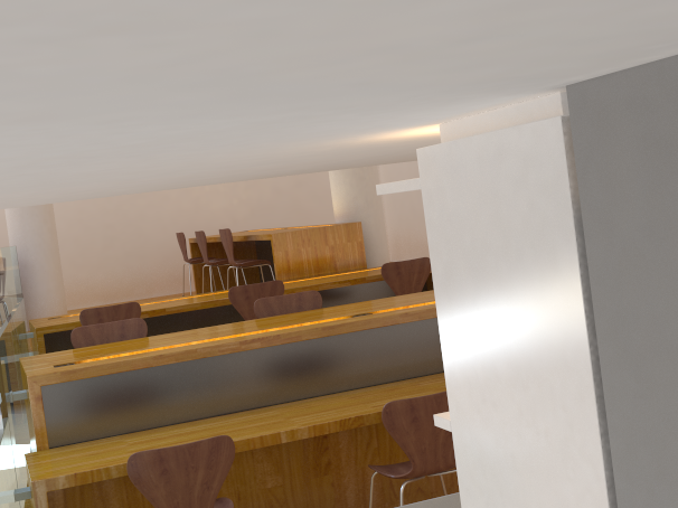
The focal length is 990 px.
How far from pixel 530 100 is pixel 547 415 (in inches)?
13.7

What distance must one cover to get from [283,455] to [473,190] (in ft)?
11.2

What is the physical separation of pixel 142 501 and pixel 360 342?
1.20 meters

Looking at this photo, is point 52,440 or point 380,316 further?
point 380,316

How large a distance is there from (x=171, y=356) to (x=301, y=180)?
7495 millimetres

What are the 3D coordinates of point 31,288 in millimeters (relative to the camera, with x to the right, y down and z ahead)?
(-2749, 306, 8803)

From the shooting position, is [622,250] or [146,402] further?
[146,402]

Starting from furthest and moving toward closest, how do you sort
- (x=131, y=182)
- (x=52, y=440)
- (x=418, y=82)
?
1. (x=52, y=440)
2. (x=131, y=182)
3. (x=418, y=82)

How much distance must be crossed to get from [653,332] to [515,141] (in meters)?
0.28

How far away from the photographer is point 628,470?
979 mm

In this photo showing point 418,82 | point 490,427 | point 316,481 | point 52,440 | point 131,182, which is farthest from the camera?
point 316,481

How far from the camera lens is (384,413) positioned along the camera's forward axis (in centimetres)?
379

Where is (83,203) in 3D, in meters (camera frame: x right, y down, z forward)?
(-2.80, -0.56, 10.78)

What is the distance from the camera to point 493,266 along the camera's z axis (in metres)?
1.17

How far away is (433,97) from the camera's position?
928mm

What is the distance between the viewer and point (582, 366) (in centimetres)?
103

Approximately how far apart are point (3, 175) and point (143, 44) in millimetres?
796

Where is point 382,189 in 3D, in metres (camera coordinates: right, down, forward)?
(0.06, -0.09, 1.45)

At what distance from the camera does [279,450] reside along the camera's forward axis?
4423mm

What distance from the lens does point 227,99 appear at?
73 centimetres

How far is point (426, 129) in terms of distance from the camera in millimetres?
1378

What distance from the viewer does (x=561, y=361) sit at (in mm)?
1068

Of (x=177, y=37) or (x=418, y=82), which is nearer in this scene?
(x=177, y=37)
